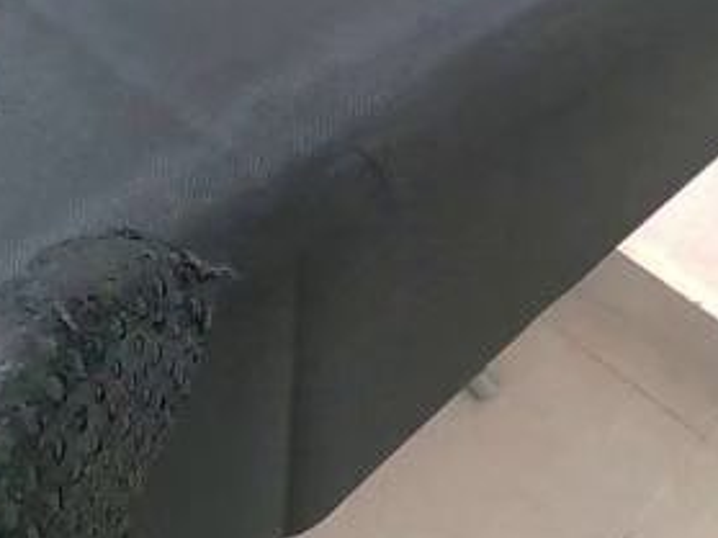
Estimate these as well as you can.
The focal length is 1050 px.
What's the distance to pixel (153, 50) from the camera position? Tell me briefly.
The range from the camera to pixel (153, 50) is 0.214 meters.
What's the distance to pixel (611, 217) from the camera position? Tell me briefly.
The range from the camera to pixel (611, 217) is 0.315 meters.
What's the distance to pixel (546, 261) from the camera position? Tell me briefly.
The range from the camera to pixel (546, 261) is 0.294 meters.
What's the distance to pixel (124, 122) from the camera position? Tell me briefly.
The range from the camera to pixel (124, 122) is 0.200 meters.
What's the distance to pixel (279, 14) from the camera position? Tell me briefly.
The range from the camera to pixel (279, 14) is 0.227 meters.
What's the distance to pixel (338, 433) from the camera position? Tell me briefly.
The range from the camera to pixel (338, 433) is 0.252 meters.
